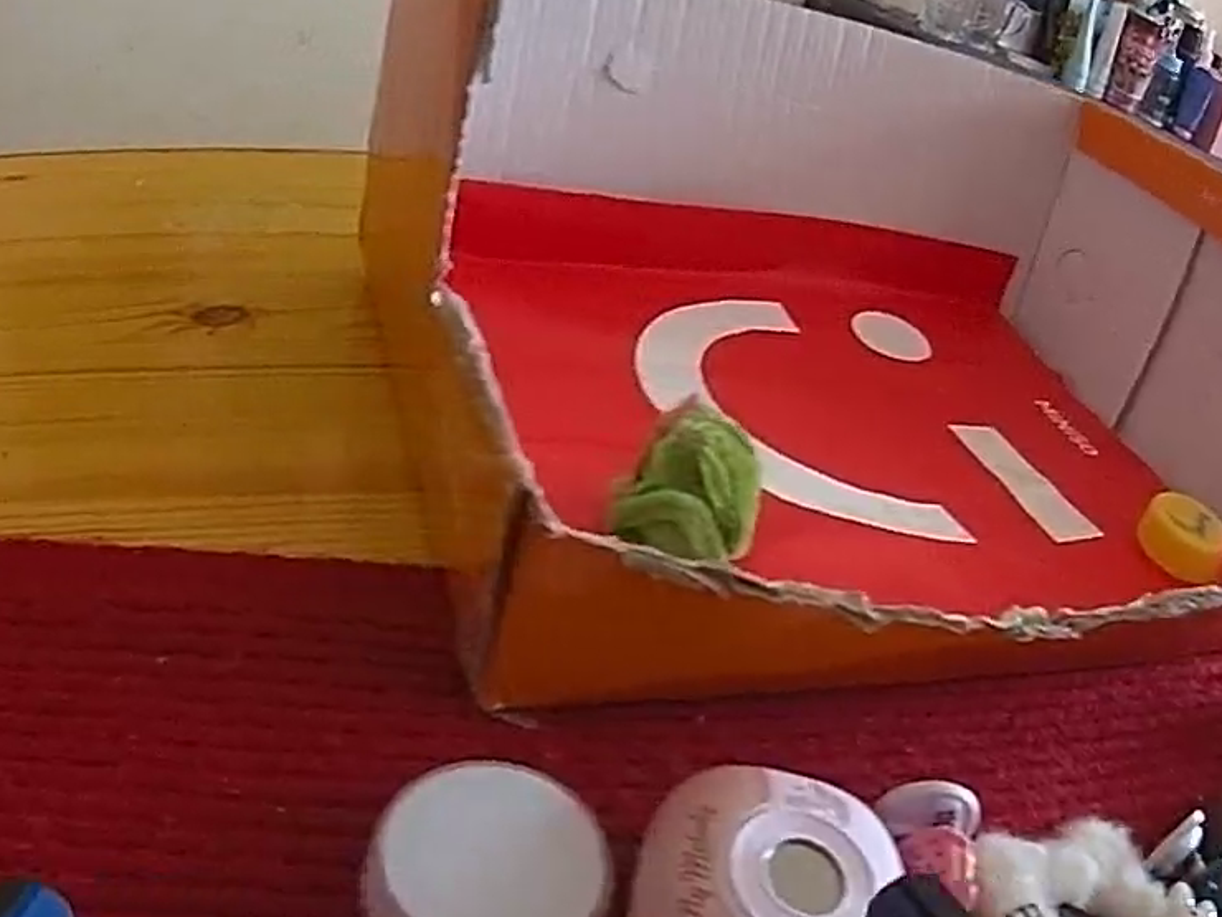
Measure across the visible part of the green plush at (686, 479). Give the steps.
True span ≈ 2.6 cm
Opposite edges: (639, 463), (758, 503)
Apparent span = √((758 − 639)² + (503 − 463)²) = 126 px
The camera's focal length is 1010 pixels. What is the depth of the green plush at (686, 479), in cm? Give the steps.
Distance from the camera = focal length × true span ÷ apparent span = 1010 × 2.6 ÷ 126 = 20.8 cm
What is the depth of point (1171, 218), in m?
0.284
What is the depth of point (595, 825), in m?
0.160
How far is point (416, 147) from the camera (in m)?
0.235
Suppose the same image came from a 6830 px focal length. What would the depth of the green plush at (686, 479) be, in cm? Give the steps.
Distance from the camera = focal length × true span ÷ apparent span = 6830 × 2.6 ÷ 126 = 140.9 cm
